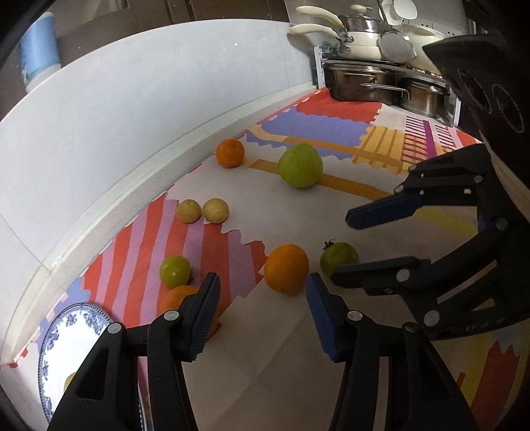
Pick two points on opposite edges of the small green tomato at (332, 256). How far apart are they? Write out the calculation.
Actual size ≈ 2.7 cm
Edge pixels: (319, 263), (353, 246)
Size in the image = √((353 − 319)² + (263 − 246)²) = 38 px
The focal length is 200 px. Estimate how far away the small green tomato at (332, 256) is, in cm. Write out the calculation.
Distance from the camera = focal length × actual size ÷ size in the image = 200 × 2.7 ÷ 38 = 14.2 cm
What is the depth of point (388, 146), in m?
0.262
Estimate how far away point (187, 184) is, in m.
0.268
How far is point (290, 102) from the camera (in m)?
0.416
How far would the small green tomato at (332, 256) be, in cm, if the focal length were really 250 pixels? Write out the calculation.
Distance from the camera = focal length × actual size ÷ size in the image = 250 × 2.7 ÷ 38 = 17.8 cm
